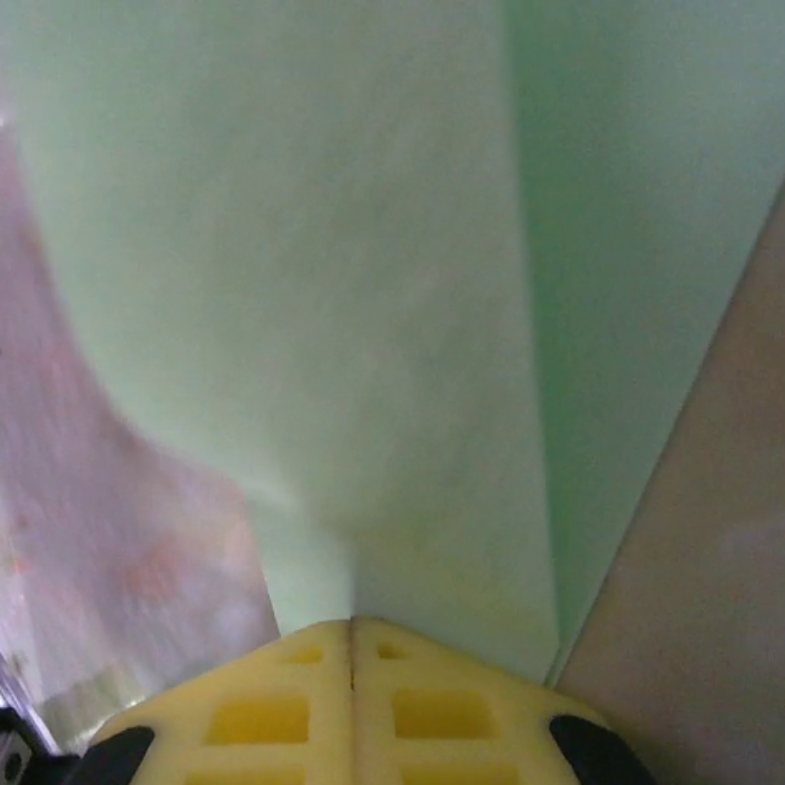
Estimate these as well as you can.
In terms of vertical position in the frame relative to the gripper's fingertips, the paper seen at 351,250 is further up.
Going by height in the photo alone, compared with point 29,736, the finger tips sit higher.
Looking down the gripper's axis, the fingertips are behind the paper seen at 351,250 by 0.010 metres.
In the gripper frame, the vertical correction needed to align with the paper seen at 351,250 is 0.055 metres up.
